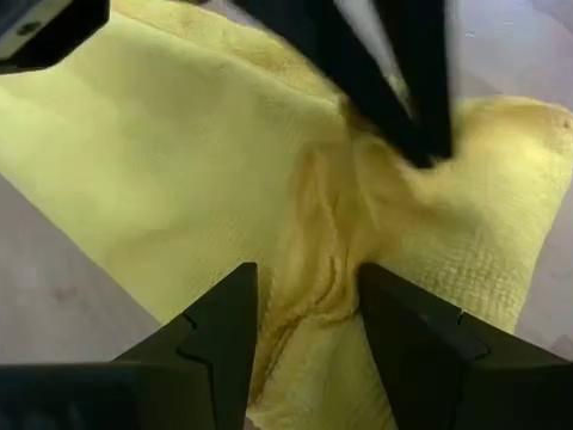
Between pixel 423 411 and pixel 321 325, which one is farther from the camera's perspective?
pixel 321 325

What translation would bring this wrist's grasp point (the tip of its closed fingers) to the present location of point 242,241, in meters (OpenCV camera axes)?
(-0.023, -0.010, 0.017)

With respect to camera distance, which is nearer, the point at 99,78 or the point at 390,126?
the point at 390,126

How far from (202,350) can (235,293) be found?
0.075 ft

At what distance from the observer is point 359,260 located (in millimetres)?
108

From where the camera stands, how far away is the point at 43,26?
110 millimetres

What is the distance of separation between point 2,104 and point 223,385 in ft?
0.607

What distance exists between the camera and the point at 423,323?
0.073m

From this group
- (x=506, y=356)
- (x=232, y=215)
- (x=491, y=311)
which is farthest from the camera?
(x=232, y=215)

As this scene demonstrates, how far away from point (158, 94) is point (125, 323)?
3.50 inches

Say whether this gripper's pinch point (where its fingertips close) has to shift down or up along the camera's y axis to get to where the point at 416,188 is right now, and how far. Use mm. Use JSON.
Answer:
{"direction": "up", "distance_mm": 26}

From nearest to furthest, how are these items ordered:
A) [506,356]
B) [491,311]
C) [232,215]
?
[506,356] → [491,311] → [232,215]

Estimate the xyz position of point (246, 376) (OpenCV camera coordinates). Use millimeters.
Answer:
(-9, 37, 88)

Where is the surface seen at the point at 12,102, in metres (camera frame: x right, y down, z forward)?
(-0.127, -0.052, 0.177)

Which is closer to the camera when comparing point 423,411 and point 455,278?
point 423,411

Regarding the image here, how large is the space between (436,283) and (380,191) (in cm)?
2.9

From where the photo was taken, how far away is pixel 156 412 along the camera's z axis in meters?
0.036

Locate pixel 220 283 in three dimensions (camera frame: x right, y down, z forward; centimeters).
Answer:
(-1.5, 1.5, 8.7)

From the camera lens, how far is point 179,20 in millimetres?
168

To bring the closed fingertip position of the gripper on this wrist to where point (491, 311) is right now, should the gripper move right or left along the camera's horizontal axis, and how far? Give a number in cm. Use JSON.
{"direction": "right", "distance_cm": 4.1}

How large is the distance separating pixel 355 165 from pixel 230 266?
5.0cm

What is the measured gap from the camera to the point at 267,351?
0.105 m

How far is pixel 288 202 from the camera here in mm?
120

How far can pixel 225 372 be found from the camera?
0.064m

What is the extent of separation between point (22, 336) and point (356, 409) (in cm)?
12.2

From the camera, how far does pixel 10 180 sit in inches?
6.65

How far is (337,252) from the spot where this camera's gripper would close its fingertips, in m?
0.009
